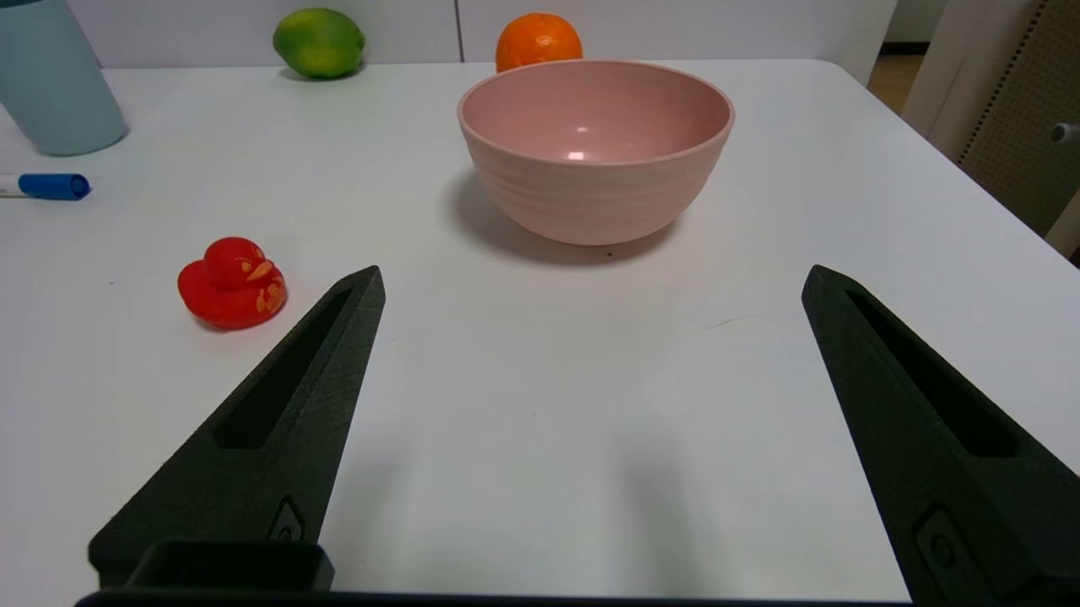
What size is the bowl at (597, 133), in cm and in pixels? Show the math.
Real size ≈ 12.7 cm
Edges: (469, 152), (720, 152)
Size in pixels = 720 - 469 = 251 px
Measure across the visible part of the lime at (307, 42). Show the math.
Real size ≈ 8.7 cm
Edges: (273, 42), (364, 42)
Size in pixels = 364 - 273 = 91 px
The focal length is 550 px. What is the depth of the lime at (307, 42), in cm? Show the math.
Depth = focal length × real size / size in pixels = 550 × 8.7 / 91 = 52.6 cm
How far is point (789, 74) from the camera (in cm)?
55.5
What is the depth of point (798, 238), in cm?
33.3
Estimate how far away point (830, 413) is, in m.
0.233
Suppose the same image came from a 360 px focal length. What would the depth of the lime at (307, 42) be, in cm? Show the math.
Depth = focal length × real size / size in pixels = 360 × 8.7 / 91 = 34.4 cm
